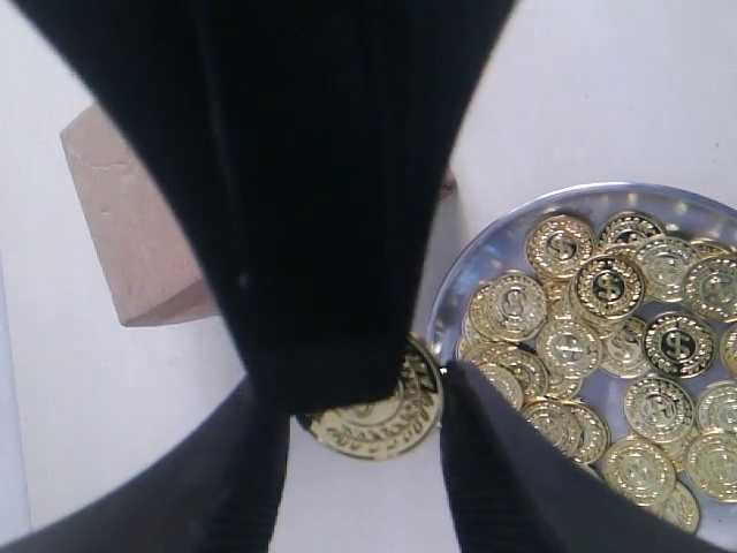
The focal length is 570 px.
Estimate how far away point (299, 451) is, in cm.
40.2
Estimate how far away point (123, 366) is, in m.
0.486
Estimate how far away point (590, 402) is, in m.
0.313
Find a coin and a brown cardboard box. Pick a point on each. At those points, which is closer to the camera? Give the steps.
Coin: at (387, 423), depth ~ 12.0 cm
Brown cardboard box: at (126, 230), depth ~ 33.1 cm
Depths: 12.0 < 33.1
Closer to the camera: coin
